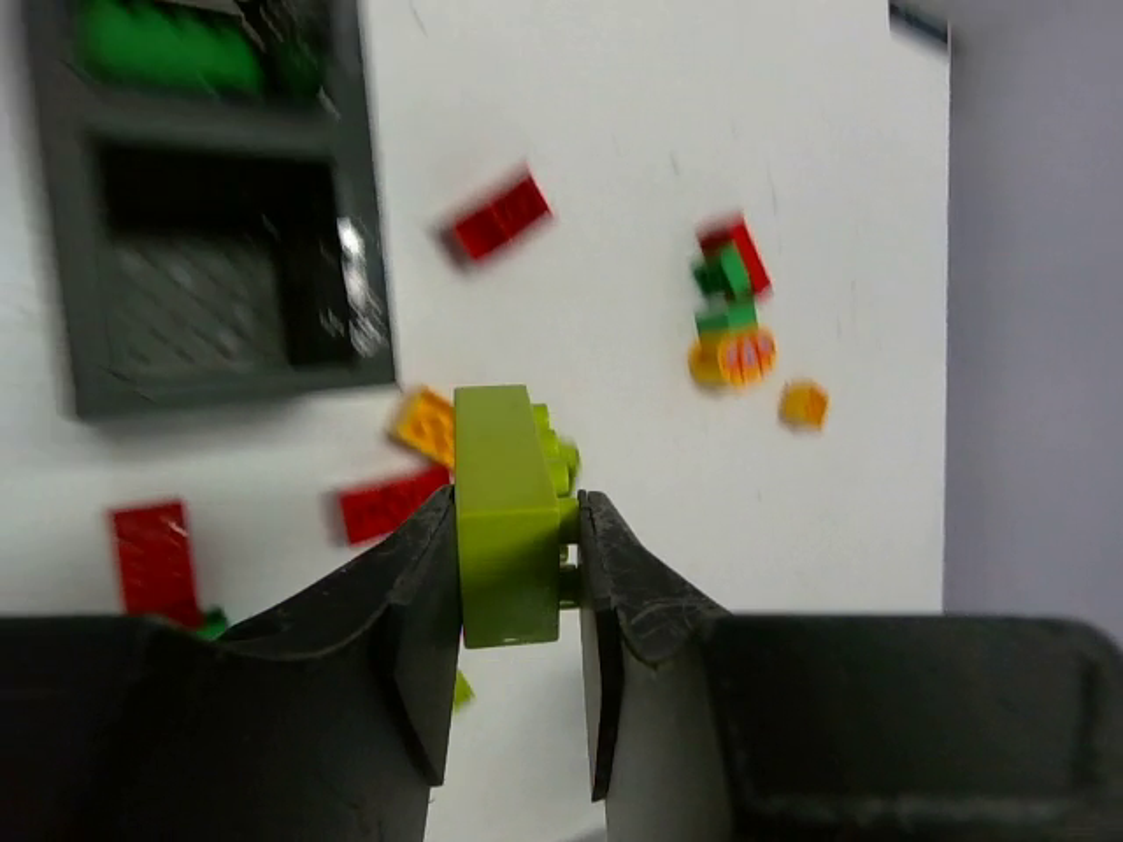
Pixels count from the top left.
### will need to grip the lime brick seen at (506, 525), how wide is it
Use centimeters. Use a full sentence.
The real width of the lime brick seen at (506, 525) is roughly 2.2 cm.

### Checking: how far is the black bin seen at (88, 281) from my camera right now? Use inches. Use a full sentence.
In camera coordinates, the black bin seen at (88, 281) has a depth of 8.2 in.

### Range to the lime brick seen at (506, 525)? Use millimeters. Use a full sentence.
In camera coordinates, the lime brick seen at (506, 525) has a depth of 126 mm.

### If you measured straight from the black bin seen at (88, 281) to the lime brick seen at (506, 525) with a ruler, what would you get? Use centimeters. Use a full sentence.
The lime brick seen at (506, 525) lies at a distance from the black bin seen at (88, 281) of about 16.7 cm.

